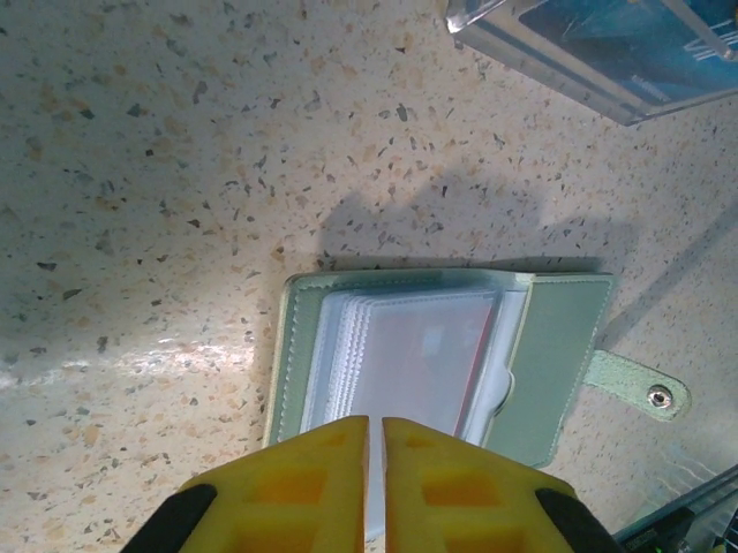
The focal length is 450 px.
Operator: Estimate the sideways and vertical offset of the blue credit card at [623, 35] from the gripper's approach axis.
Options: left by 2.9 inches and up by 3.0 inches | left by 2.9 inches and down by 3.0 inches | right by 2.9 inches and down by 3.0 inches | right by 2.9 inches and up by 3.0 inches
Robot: right by 2.9 inches and up by 3.0 inches
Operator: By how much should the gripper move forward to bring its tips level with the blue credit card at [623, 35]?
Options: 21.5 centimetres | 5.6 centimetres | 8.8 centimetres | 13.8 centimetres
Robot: 8.8 centimetres
